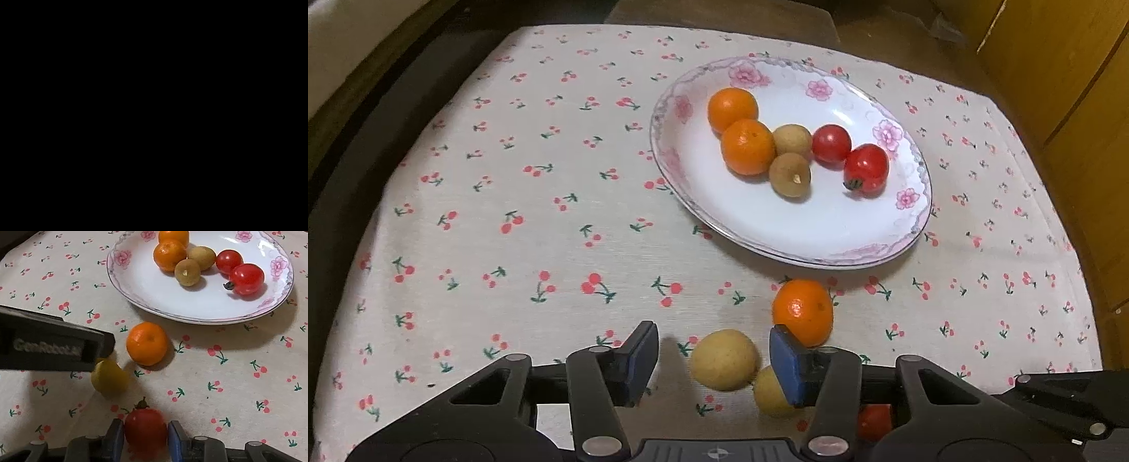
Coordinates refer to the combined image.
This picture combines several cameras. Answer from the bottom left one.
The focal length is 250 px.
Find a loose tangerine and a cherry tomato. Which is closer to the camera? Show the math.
Loose tangerine: at (147, 343), depth ≈ 19.0 cm
Cherry tomato: at (144, 431), depth ≈ 13.5 cm
Depths: 13.5 < 19.0
Closer: cherry tomato
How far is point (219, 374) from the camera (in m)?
0.193
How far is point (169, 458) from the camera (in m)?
0.169
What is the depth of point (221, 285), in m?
0.232
